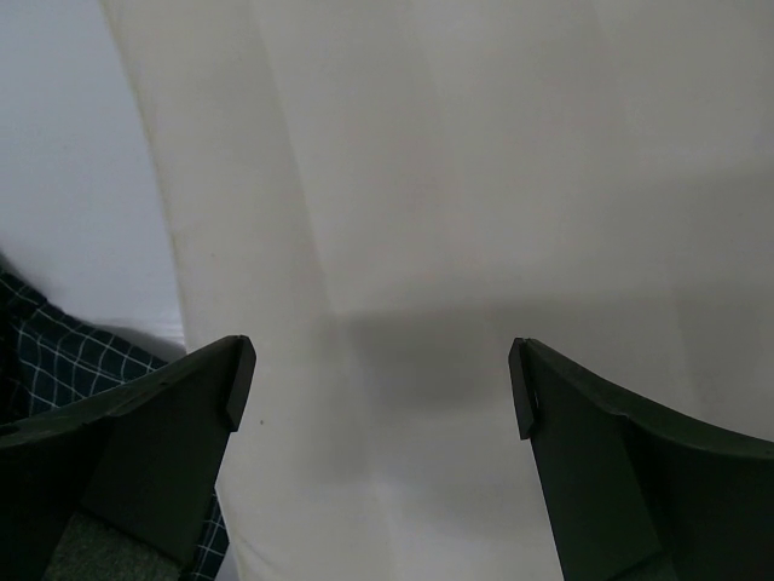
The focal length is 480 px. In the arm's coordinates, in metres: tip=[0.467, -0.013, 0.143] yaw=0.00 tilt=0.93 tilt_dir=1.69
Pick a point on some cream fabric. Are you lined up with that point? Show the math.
Cream fabric: pixel (406, 184)
Going straight down, the gripper lands at: (415, 334)
Error right in the picture ≈ -0.004 m
Error up in the picture ≈ 0.074 m
Picture right, in the arm's axes = (cos(yaw), sin(yaw)) = (cos(0.00), sin(0.00)) = (1.000, 0.000)
Picture up, in the arm's axes = (-sin(yaw), cos(yaw)) = (0.000, 1.000)
Move = error right * picture right + error up * picture up = -0.004 * (1.000, 0.000) + 0.074 * (0.000, 1.000) = (-0.004, 0.074) m
New position = tip + move = (0.467, -0.013) + (-0.004, 0.074) = (0.463, 0.061) m
Distance to move = sqrt((-0.004)^2 + 0.074^2) = 0.074 m
Lined up (within 0.02 m)? 0.074 >= 0.02, so no
